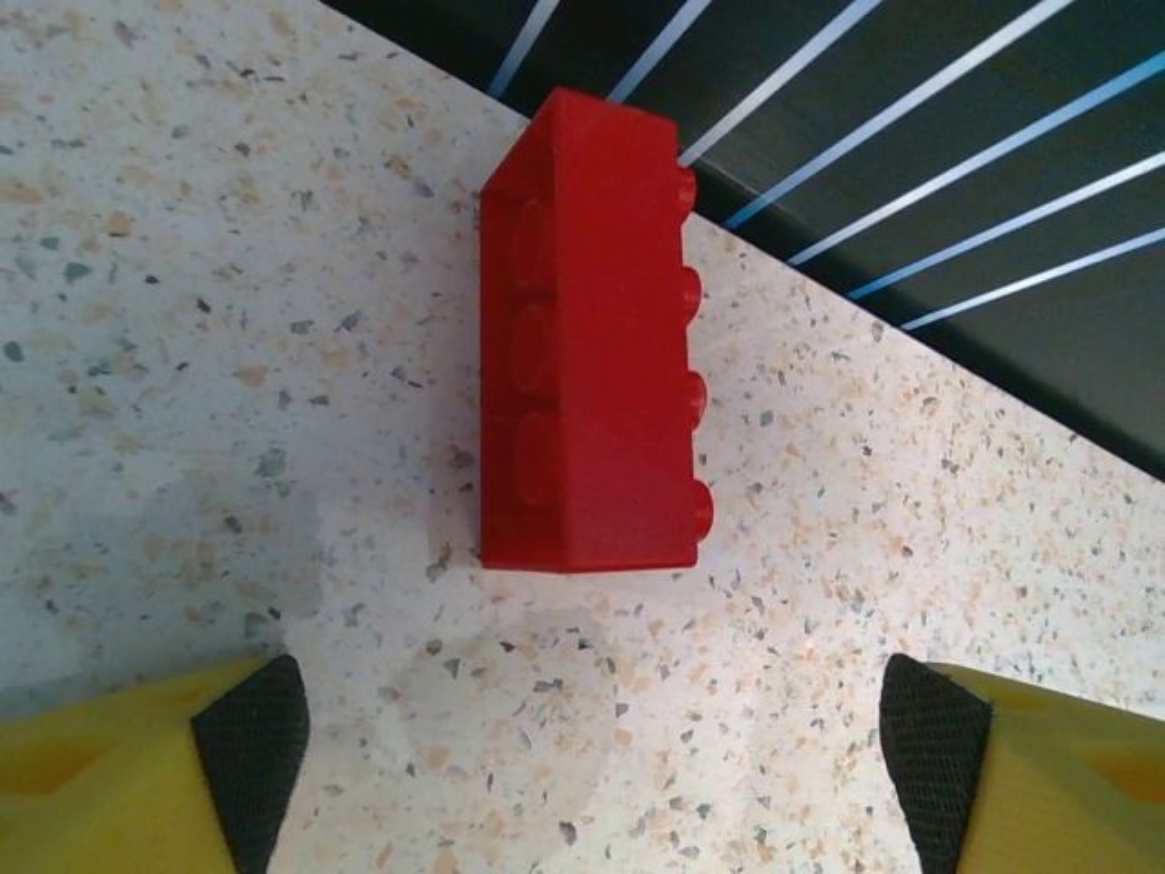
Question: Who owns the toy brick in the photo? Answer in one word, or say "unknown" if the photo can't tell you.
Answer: Unknown

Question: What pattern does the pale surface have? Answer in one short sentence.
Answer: It is speckled with small grey and tan flecks.

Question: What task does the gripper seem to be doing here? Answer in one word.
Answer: Grasping

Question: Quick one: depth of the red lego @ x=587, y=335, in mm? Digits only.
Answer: 93

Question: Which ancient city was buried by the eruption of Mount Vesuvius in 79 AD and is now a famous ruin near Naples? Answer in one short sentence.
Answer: The city was Pompeii.

